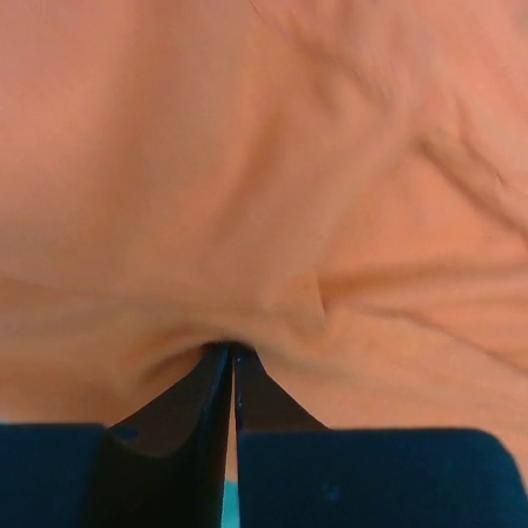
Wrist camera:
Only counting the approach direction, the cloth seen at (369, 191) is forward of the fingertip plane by 3 centimeters.
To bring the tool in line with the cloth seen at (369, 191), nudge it right.
